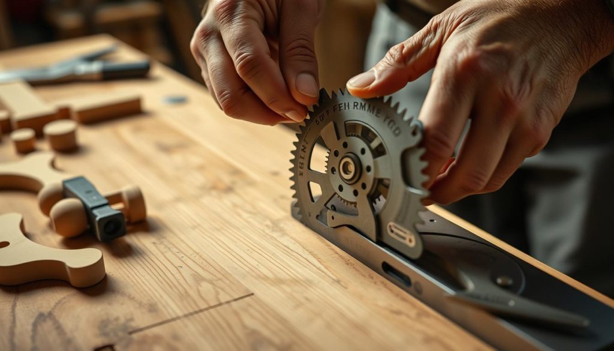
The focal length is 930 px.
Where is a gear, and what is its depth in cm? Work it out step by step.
Position in the image: (361, 170)
Opposite edges: (322, 89), (409, 257)
Apparent size = sqrt((409 - 322)^2 + (257 - 89)^2) = 189 px
Real size: about 11.3 cm
Depth = focal length * real size / apparent size = 930 * 11.3 / 189 = 55.6 cm
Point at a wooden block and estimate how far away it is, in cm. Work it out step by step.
Position in the image: (102, 106)
Opposite edges: (54, 105), (140, 103)
Apparent size = sqrt((140 - 54)^2 + (105 - 103)^2) = 86 px
Real size: about 7.8 cm
Depth = focal length * real size / apparent size = 930 * 7.8 / 86 = 84.3 cm
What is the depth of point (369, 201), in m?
0.554
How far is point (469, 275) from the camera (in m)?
0.517
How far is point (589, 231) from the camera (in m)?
0.818
